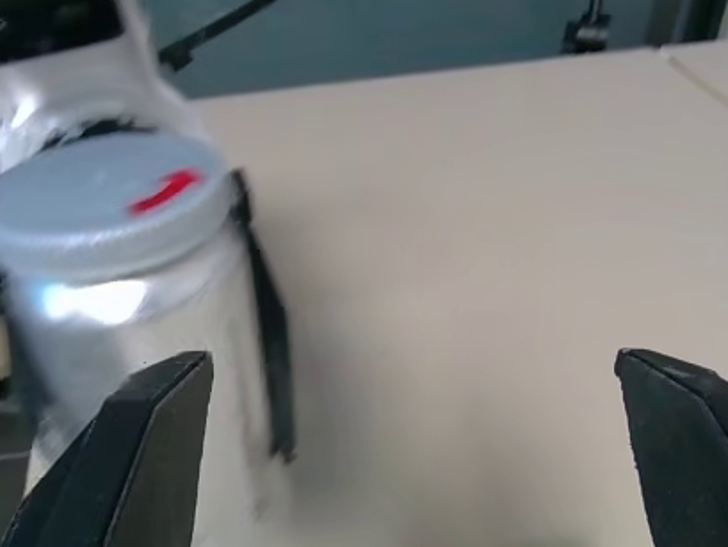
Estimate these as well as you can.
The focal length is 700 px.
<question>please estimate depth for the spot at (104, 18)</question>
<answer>The estimated depth of the spot at (104, 18) from the camera is 0.208 metres.</answer>
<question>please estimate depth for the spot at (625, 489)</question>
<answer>The estimated depth of the spot at (625, 489) from the camera is 0.350 metres.</answer>
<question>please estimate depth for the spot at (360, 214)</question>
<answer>The estimated depth of the spot at (360, 214) from the camera is 0.595 metres.</answer>
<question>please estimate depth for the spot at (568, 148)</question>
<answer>The estimated depth of the spot at (568, 148) from the camera is 0.677 metres.</answer>
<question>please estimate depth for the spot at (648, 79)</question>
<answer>The estimated depth of the spot at (648, 79) from the camera is 0.812 metres.</answer>
